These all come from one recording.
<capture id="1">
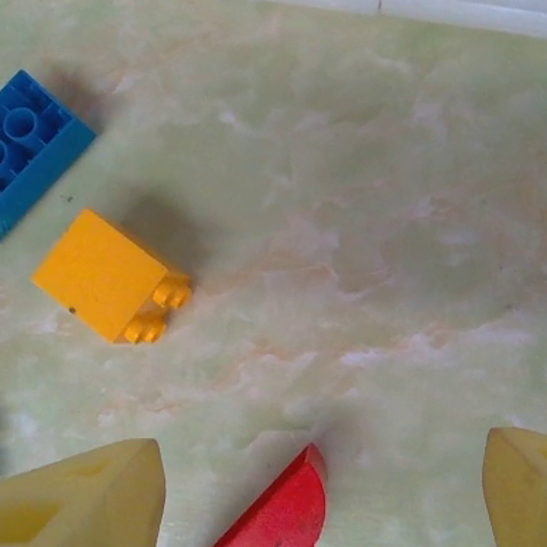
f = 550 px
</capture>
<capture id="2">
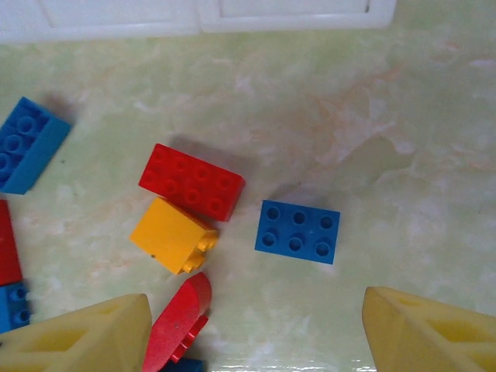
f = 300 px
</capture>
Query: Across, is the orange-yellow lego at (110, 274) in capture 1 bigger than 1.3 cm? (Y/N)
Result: Y.
